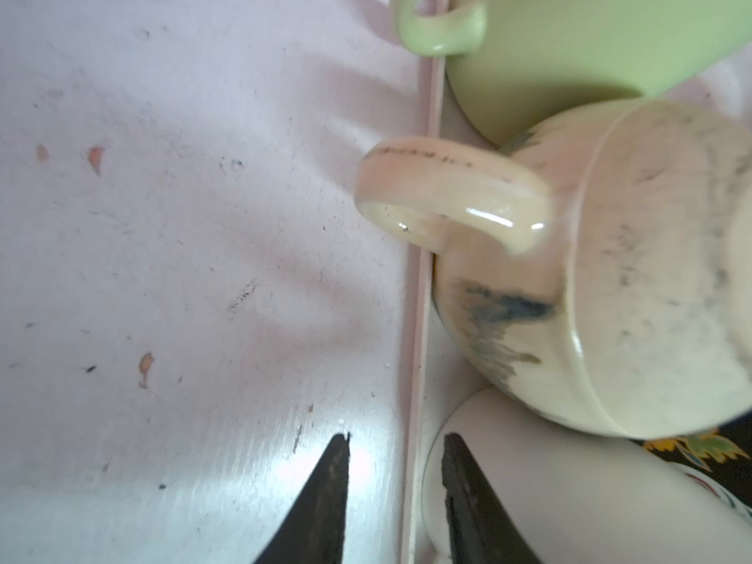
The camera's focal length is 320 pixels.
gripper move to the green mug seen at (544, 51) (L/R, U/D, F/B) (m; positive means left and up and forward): -0.05, 0.10, 0.06
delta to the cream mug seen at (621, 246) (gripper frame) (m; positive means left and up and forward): -0.05, 0.06, 0.00
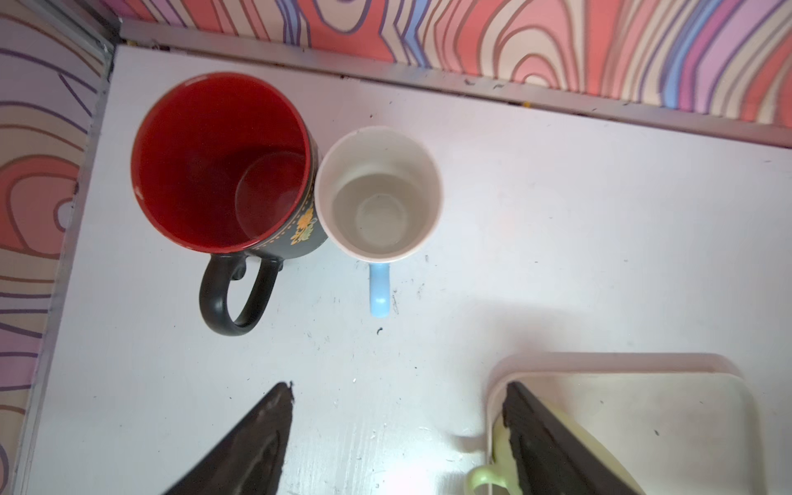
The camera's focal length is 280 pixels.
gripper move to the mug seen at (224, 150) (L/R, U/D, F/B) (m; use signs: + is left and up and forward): 0.14, 0.05, 0.17
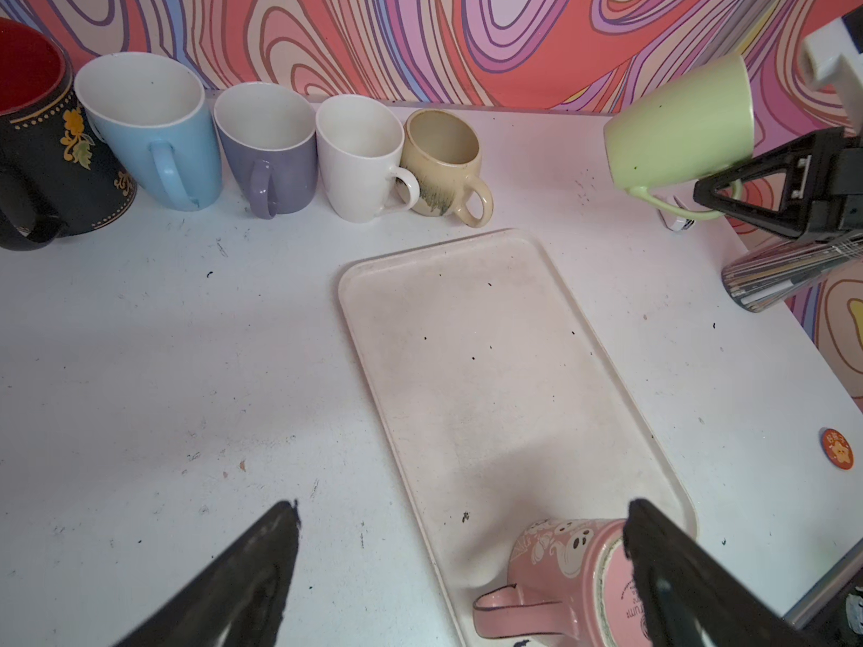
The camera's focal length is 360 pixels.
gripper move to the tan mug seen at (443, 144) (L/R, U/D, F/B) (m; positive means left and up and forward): 0.02, 0.07, 0.41
